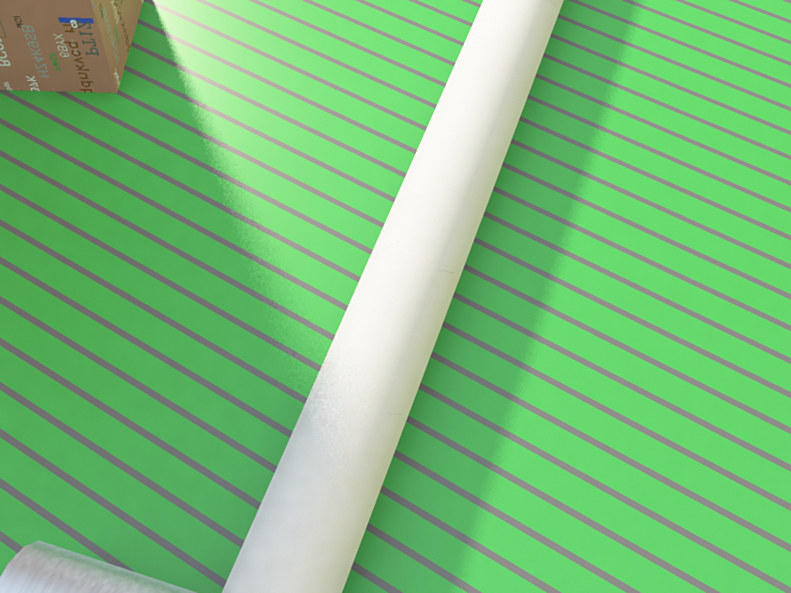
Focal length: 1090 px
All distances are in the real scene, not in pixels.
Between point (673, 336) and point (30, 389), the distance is 17.3 centimeters.
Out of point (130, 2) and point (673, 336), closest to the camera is point (673, 336).
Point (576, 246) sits 31.7 centimeters from the camera.
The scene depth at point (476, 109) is 31.4 centimeters.
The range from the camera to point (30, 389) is 28.9 centimeters.
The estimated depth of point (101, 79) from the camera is 35.0 centimeters.
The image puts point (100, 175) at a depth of 33.5 centimeters.
